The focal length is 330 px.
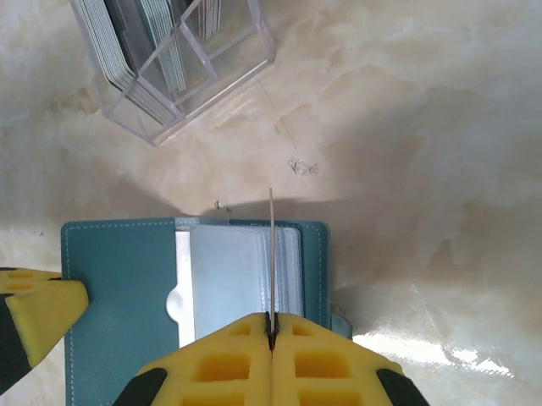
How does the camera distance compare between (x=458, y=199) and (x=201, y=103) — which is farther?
(x=201, y=103)

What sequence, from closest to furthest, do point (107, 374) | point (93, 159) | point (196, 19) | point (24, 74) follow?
1. point (196, 19)
2. point (107, 374)
3. point (93, 159)
4. point (24, 74)

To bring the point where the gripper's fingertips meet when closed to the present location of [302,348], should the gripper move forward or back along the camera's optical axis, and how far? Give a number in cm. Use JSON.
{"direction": "back", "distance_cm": 2.3}

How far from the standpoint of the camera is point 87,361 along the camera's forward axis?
0.586 ft

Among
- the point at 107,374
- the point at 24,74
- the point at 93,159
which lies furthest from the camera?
the point at 24,74

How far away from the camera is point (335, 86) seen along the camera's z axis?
0.516ft

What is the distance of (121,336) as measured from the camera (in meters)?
0.187

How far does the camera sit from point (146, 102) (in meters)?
0.166

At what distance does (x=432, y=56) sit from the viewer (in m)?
0.138

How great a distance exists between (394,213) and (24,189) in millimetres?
293

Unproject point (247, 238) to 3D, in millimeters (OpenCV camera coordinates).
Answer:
(-11, 15, 158)

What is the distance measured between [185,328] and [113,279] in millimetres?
50

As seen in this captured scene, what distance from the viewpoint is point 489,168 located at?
0.131 meters

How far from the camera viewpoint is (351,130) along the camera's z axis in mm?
155

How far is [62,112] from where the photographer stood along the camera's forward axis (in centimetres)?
25.0

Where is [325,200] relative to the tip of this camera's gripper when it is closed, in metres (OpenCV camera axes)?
(0.026, -0.038, 0.069)

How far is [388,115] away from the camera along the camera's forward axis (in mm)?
147

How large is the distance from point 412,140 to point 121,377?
0.196 metres

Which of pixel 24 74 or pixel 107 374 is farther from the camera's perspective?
pixel 24 74

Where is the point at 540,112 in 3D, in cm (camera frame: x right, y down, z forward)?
(10.1, -3.5, 12.3)

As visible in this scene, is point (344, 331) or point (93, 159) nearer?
point (344, 331)

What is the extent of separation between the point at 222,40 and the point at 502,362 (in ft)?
0.597

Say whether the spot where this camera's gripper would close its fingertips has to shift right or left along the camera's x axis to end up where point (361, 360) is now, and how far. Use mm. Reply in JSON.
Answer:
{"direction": "right", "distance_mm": 17}

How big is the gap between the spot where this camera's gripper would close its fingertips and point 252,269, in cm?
6.5

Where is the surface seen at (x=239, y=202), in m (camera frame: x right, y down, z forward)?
(-0.018, -0.002, 0.184)

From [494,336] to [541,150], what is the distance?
7.5cm

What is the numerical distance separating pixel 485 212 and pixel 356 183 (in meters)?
0.054
